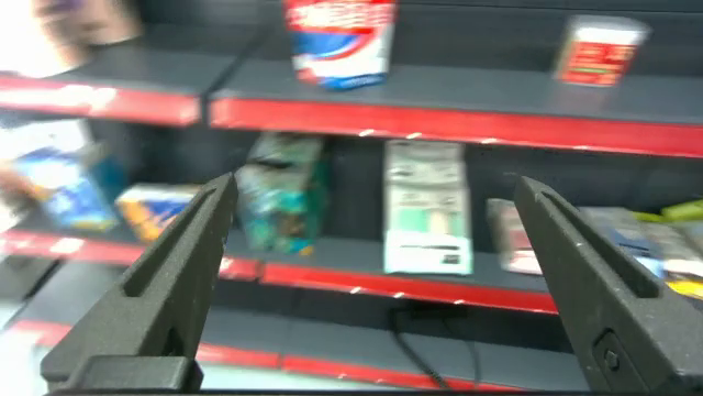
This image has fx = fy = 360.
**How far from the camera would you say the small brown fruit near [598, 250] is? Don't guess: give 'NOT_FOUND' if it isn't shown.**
NOT_FOUND

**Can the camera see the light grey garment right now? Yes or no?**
No.

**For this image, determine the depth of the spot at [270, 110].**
0.525 meters.

